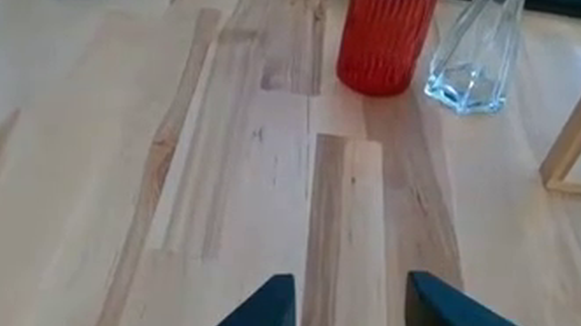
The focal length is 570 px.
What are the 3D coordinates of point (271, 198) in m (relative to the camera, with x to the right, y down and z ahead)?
(-0.012, 0.022, 0.342)

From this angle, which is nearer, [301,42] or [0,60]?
[0,60]

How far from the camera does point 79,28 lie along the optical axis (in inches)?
17.59

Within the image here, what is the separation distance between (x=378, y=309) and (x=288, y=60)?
224 mm

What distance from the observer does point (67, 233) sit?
30.7 centimetres

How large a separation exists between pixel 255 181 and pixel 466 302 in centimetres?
26.7

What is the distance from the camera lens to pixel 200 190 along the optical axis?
341 millimetres

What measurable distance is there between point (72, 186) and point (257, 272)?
0.121 meters

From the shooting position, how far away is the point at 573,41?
20.51 inches

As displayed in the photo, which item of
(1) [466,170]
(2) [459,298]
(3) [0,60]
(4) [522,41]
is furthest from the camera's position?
(4) [522,41]

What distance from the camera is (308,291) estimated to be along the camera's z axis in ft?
0.975

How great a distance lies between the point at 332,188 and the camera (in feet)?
1.161

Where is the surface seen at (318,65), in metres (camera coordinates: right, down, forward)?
(0.022, -0.075, 0.446)

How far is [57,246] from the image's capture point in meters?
0.301

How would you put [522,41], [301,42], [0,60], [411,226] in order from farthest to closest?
[522,41]
[301,42]
[0,60]
[411,226]

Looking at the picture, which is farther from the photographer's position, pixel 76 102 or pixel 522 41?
pixel 522 41

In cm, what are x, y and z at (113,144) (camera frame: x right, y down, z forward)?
(-11.1, -1.1, 36.0)

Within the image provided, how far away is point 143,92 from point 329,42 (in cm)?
16.0

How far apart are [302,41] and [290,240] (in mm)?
205

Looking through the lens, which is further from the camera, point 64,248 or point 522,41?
point 522,41

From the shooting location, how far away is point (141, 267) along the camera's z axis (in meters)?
0.297

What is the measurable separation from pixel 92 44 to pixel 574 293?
0.369 metres

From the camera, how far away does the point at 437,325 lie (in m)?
0.081
